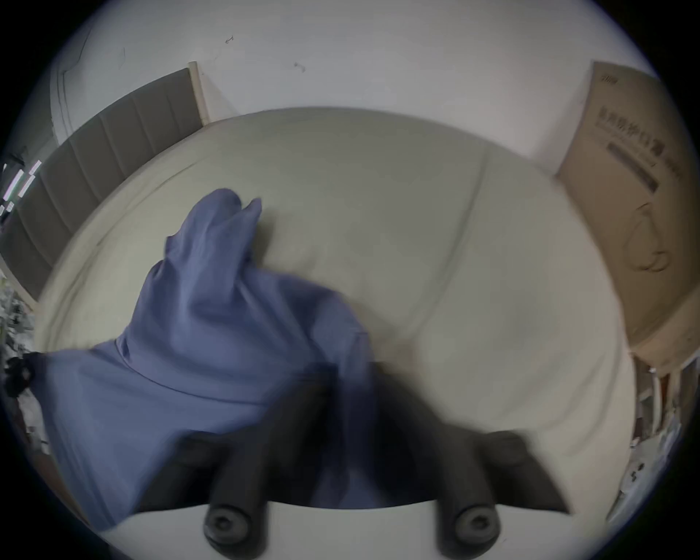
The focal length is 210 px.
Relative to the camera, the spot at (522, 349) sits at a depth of 120 millimetres.
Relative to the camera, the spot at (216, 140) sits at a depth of 400 millimetres.
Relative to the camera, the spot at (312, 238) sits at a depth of 174 millimetres.
